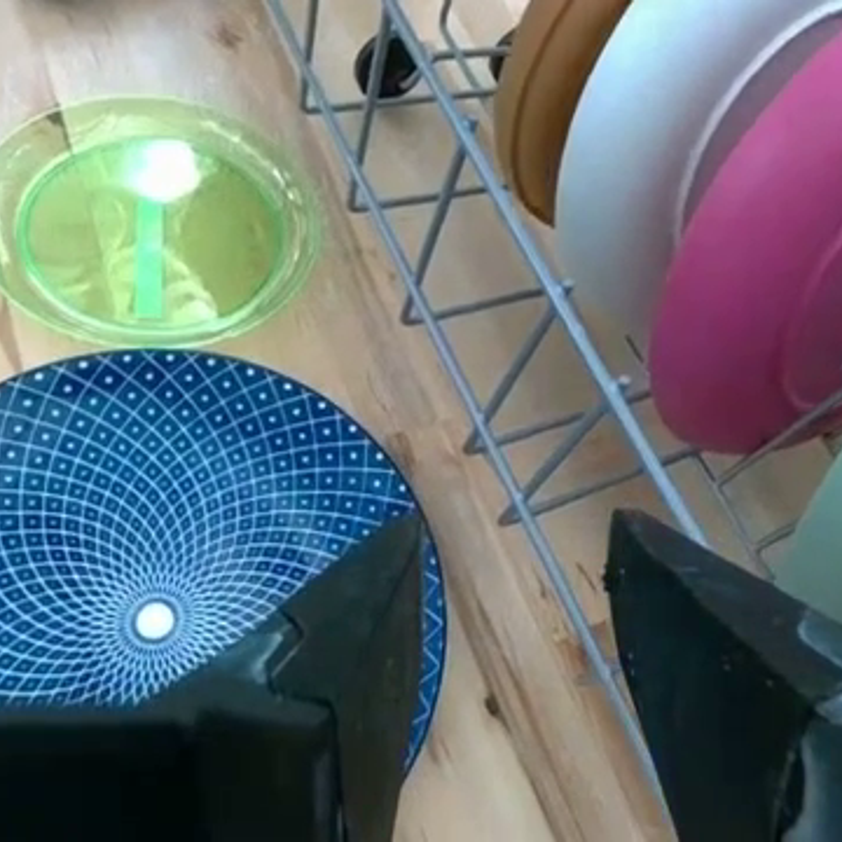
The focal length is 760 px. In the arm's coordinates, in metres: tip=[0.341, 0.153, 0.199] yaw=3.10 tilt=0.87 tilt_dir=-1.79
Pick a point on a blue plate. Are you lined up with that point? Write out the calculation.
Blue plate: at (115, 506)
Spot straight below the gripper: (373, 718)
Gap right in the image ~ -0.106 m
Gap up in the image ~ 0.073 m
Image right, in the arm's axes = (cos(yaw), sin(yaw)) = (cos(3.10), sin(3.10)) = (-0.999, 0.042)
Image up, in the arm's axes = (-sin(yaw), cos(yaw)) = (-0.042, -0.999)
Move = gap right * image right + gap up * image up = -0.106 * (-0.999, 0.042) + 0.073 * (-0.042, -0.999) = (0.103, -0.077) m
New position = tip + move = (0.341, 0.153) + (0.103, -0.077) = (0.444, 0.076) m
Length of the move = sqrt(0.103**2 + (-0.077)**2) = 0.129 m
Lined up (within 0.02 m)? 0.129 >= 0.02, so no
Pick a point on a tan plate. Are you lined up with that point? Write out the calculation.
Tan plate: at (532, 97)
Spot straight below the gripper: (373, 718)
Gap right in the image ~ 0.034 m
Gap up in the image ~ 0.206 m
Image right, in the arm's axes = (cos(yaw), sin(yaw)) = (cos(3.10), sin(3.10)) = (-0.999, 0.042)
Image up, in the arm's axes = (-sin(yaw), cos(yaw)) = (-0.042, -0.999)
Move = gap right * image right + gap up * image up = 0.034 * (-0.999, 0.042) + 0.206 * (-0.042, -0.999) = (-0.043, -0.204) m
New position = tip + move = (0.341, 0.153) + (-0.043, -0.204) = (0.298, -0.051) m
Length of the move = sqrt((-0.043)**2 + (-0.204)**2) = 0.208 m
Lined up (within 0.02 m)? 0.208 >= 0.02, so no
